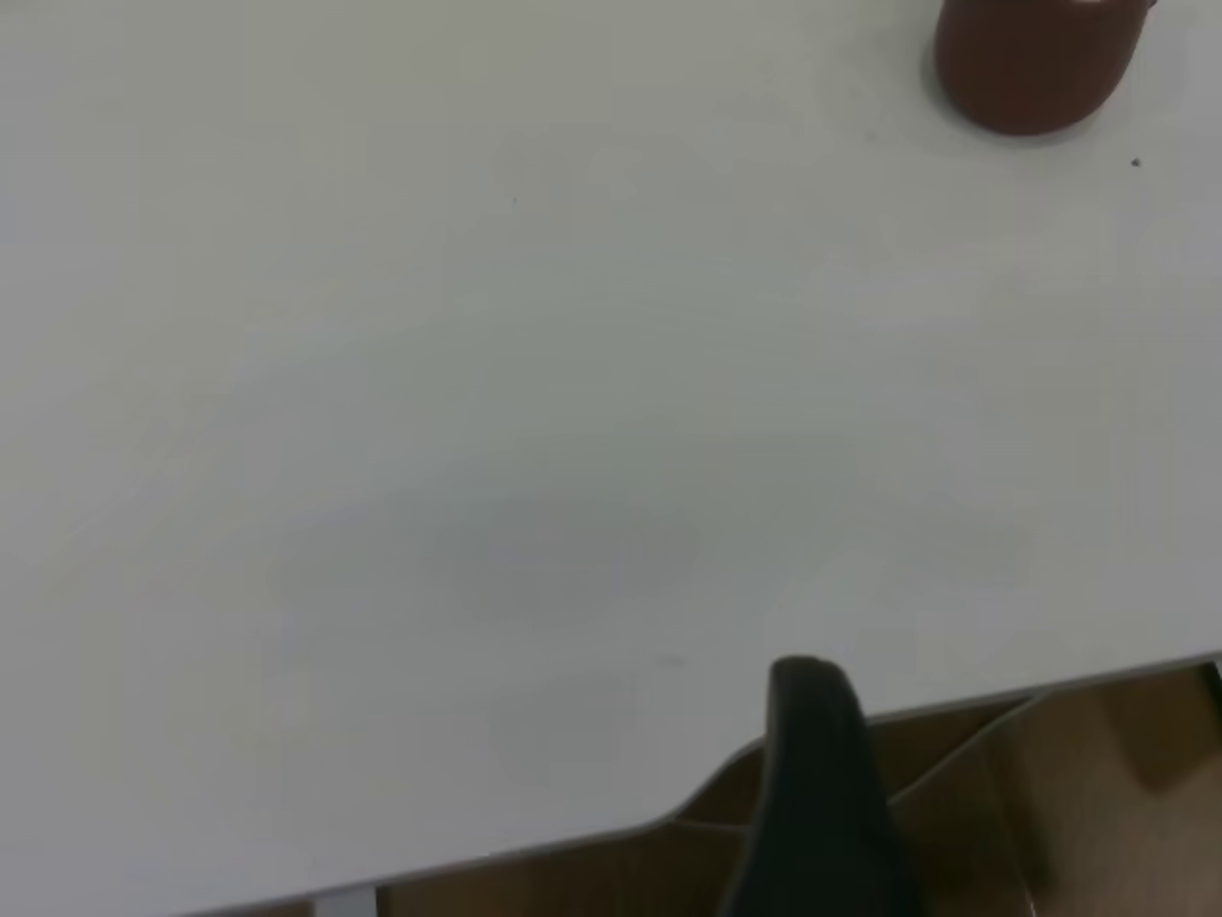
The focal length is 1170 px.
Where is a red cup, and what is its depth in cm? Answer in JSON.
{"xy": [1032, 67], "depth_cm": 54.0}
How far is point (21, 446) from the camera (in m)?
0.51
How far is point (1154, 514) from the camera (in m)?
0.50
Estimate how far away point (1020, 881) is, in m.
1.31
